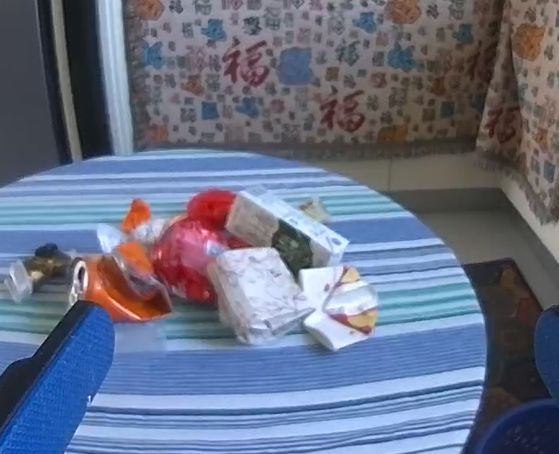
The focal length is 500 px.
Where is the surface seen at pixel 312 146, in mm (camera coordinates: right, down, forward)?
(81, -200, 1244)

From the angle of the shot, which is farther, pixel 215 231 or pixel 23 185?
pixel 23 185

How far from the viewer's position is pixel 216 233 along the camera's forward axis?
0.495m

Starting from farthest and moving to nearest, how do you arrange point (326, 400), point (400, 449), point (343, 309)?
1. point (343, 309)
2. point (326, 400)
3. point (400, 449)

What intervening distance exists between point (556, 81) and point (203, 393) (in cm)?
94.0

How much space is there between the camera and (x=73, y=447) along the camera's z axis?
12.66 inches

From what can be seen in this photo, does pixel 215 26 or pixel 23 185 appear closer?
pixel 23 185

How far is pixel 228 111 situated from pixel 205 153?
1.577ft

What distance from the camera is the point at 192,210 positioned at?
56.1cm

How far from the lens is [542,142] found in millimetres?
995

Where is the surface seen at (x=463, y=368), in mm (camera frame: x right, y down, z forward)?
(149, 121, 385)

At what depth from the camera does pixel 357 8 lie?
3.460 feet

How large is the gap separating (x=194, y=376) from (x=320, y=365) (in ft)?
0.329

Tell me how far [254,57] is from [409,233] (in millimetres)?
718

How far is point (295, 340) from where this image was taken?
0.420 m

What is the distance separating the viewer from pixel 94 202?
606mm

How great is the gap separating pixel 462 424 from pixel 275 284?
19.2cm

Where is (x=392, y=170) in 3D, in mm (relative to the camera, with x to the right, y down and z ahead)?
(300, -148, 1304)

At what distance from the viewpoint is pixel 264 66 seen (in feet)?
3.711

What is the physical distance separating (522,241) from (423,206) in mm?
298

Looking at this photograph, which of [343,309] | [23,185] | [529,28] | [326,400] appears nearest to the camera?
[326,400]

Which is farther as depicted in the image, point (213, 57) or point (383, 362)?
point (213, 57)

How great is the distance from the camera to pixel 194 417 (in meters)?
0.353
